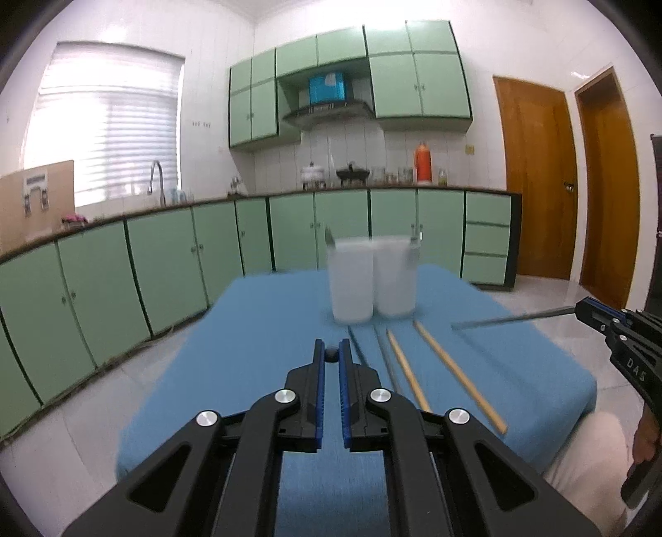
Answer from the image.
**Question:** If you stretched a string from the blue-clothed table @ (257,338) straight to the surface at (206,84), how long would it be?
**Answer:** Approximately 2.71 metres.

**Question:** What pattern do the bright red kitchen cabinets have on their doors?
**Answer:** The kitchen cabinets aren't bright red; they are plain pale green.

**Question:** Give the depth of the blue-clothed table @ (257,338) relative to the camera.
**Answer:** Approximately 0.37 metres.

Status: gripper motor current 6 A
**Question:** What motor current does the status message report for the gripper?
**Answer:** 6 A

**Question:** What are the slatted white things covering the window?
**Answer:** They are window blinds.

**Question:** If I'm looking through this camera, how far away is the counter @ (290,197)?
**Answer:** Approximately 2.07 metres.

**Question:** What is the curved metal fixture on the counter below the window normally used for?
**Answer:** It is a faucet, used for running water at a sink.

